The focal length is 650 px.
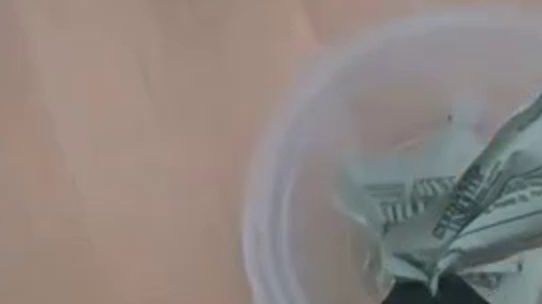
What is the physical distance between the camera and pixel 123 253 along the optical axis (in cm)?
22.1

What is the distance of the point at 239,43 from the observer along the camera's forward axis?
0.746 ft

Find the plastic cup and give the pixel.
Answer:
(291,249)

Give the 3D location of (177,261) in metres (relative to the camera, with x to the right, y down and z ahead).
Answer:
(-0.030, 0.036, 0.216)

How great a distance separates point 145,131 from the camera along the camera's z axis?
228 millimetres

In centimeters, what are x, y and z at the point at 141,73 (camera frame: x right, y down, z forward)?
(-4.3, -2.6, 23.3)

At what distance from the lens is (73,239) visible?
0.225 meters

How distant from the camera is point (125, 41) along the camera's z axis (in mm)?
237

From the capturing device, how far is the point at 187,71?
0.752ft

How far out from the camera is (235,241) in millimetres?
213

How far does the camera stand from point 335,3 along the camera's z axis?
22.3 cm

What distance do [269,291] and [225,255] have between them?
56 millimetres

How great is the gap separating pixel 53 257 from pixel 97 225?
18 millimetres

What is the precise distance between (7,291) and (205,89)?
0.308 feet
